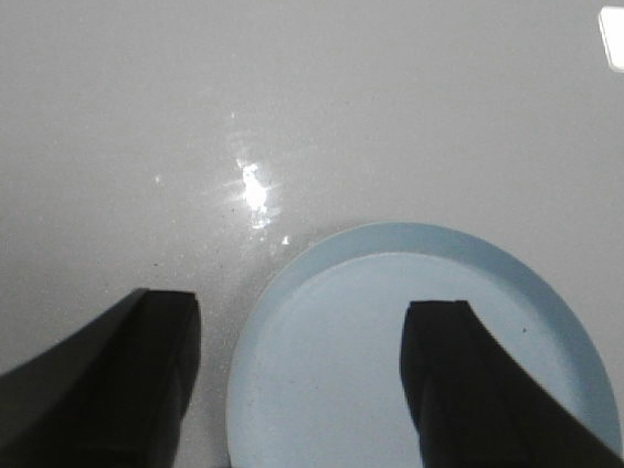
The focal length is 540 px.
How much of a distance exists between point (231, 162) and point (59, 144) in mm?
102

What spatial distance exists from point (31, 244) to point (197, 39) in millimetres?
170

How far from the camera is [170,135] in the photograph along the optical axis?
1.079 ft

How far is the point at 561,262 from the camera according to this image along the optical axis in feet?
1.026

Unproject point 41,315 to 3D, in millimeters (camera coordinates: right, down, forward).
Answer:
(-137, 41, 278)

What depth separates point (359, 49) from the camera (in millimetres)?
369

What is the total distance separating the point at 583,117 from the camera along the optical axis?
0.356 m

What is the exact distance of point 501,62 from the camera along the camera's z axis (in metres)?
0.372

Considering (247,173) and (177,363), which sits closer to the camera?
(177,363)

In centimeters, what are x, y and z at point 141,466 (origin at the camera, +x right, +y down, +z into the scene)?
(-2.3, 3.2, 7.6)

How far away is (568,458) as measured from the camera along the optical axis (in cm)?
7.2

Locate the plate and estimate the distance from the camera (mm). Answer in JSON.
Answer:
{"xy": [355, 343], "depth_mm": 284}

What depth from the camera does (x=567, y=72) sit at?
1.221ft

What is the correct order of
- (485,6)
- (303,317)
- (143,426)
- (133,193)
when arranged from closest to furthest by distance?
(143,426) < (303,317) < (133,193) < (485,6)

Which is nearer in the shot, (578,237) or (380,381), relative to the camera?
(380,381)

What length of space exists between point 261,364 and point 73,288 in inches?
4.17

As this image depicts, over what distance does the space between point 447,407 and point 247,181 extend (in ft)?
0.819

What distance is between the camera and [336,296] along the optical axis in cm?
29.4
